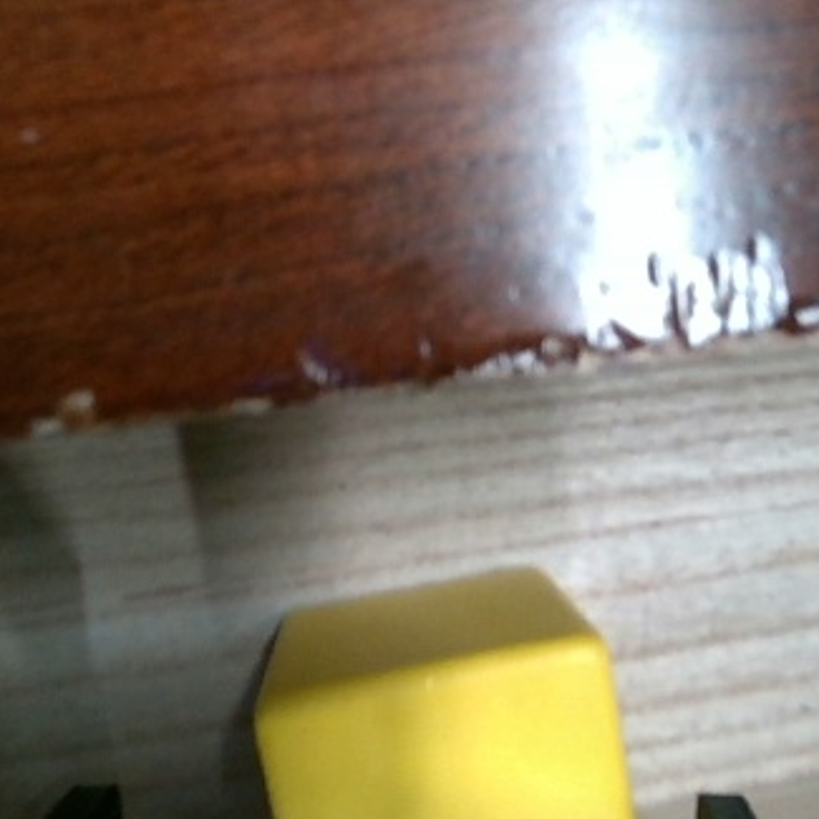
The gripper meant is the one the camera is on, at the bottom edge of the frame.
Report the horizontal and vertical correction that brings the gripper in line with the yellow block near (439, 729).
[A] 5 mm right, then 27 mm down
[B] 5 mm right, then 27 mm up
[B]
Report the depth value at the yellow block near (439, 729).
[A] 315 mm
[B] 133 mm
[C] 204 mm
[B]
